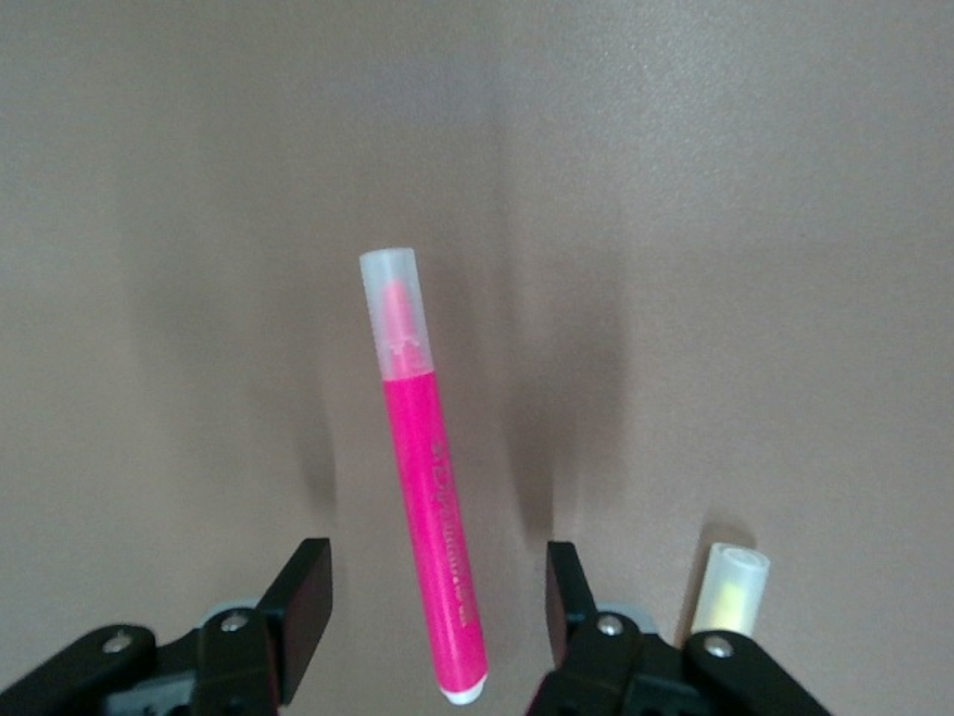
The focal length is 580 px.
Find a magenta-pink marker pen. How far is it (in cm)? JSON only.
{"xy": [428, 536], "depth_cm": 15.4}
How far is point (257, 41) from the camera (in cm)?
16.3
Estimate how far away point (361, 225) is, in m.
0.165
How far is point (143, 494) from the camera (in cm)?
18.2
